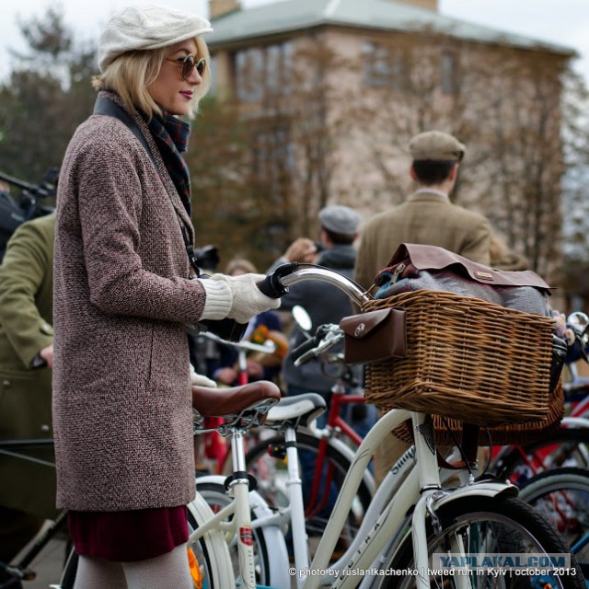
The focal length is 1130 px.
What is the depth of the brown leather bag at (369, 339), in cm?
325.4
